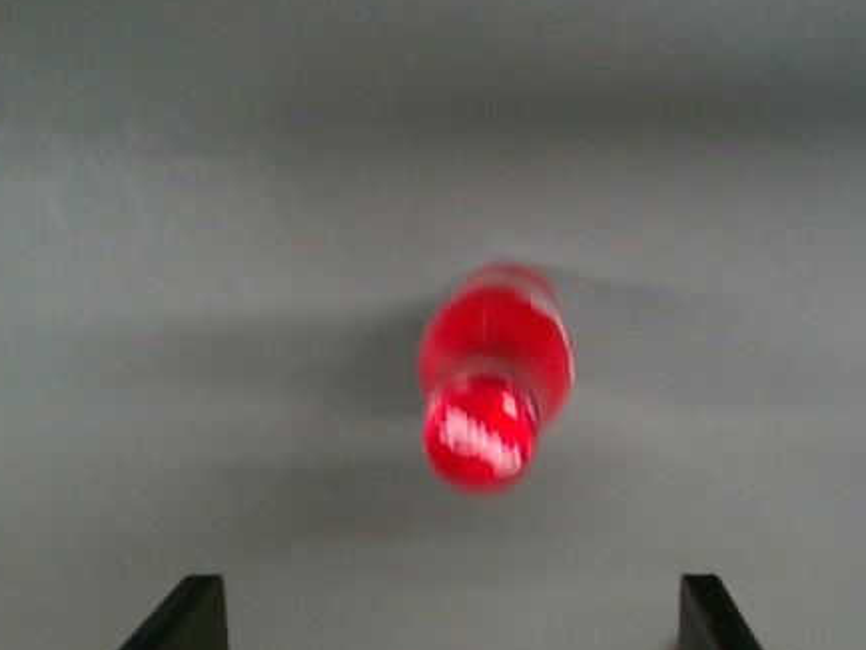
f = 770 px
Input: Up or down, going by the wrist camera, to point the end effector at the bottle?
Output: Go up.
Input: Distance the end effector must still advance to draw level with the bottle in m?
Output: Close to 0.04 metres.
